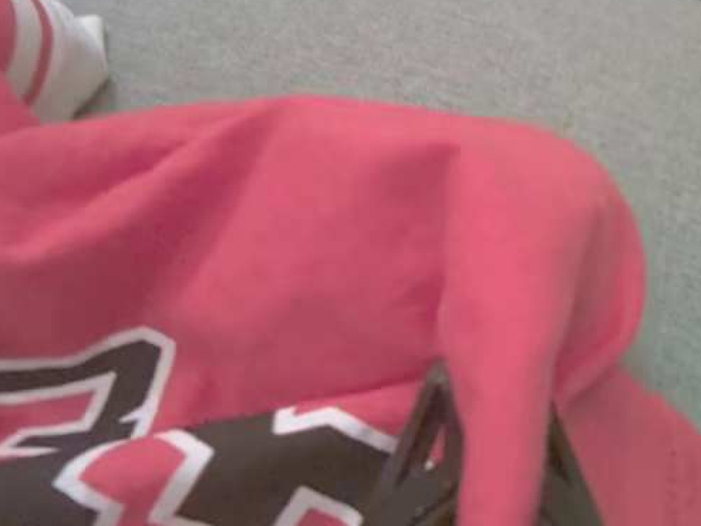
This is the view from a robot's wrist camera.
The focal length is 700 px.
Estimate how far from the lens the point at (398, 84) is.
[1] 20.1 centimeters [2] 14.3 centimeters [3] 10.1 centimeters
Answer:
1
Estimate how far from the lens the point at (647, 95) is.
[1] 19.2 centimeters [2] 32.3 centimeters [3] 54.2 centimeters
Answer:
1
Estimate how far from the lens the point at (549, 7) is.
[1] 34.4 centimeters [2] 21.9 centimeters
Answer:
2
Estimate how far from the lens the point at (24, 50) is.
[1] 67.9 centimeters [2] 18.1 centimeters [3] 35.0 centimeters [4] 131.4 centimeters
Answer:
2
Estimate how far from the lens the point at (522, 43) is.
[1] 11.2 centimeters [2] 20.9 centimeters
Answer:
2
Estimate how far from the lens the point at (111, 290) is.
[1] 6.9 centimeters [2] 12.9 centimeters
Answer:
2
